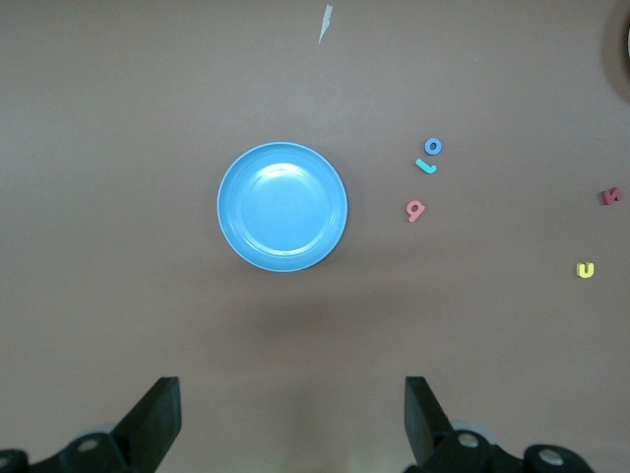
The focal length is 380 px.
Would a ruler show the blue plate near x=281, y=201 as wider than 9cm?
A) No B) Yes
=> B
What's the distance to the blue plate near x=281, y=201 from the camera position?
A) 233.0cm B) 460.1cm C) 59.7cm D) 118.0cm
=> C
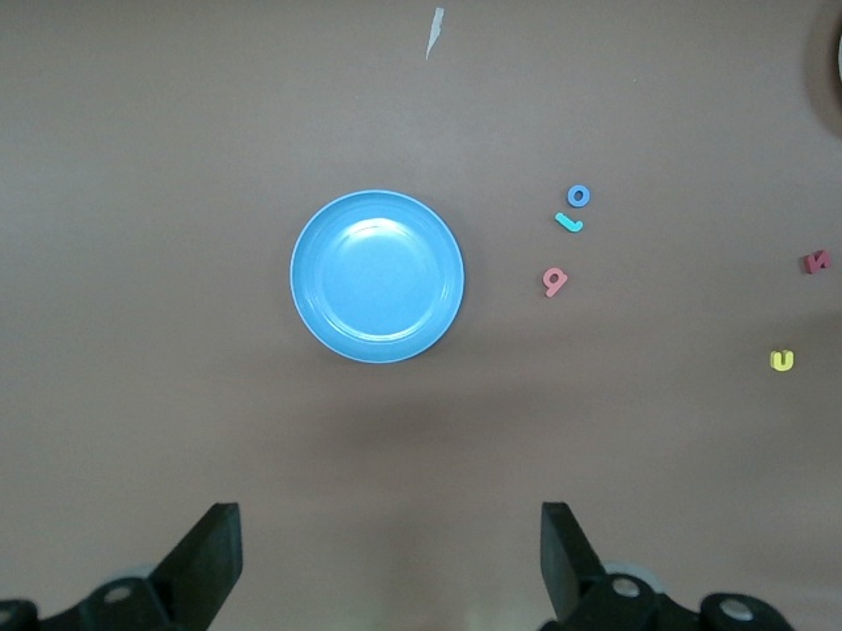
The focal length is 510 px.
What's the distance to the blue plate near x=375, y=270 from the camera position?
A) 59.8cm B) 97.7cm
=> A
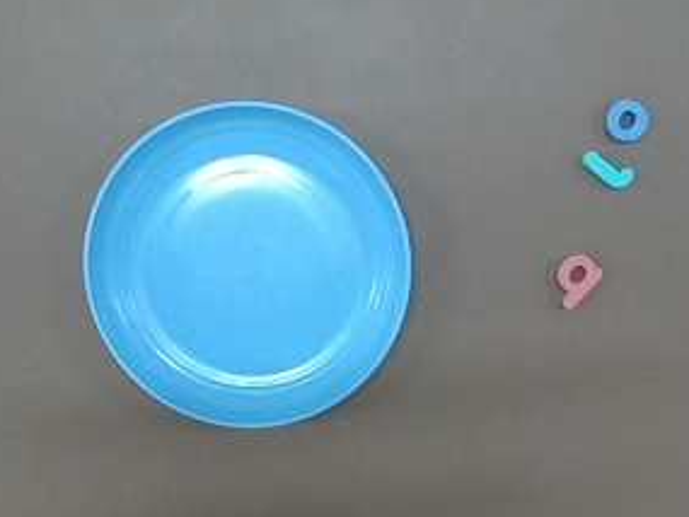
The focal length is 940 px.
What's the distance to the blue plate near x=247, y=247 from the camera position?
A) 33.9cm B) 58.4cm C) 19.7cm D) 11.4cm
=> B
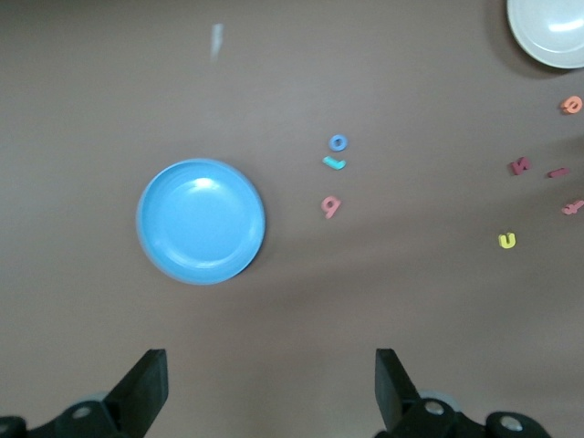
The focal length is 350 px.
What's the distance to the blue plate near x=199, y=214 from the camera position?
A) 27.6cm B) 118.0cm C) 244.1cm D) 57.1cm
=> D
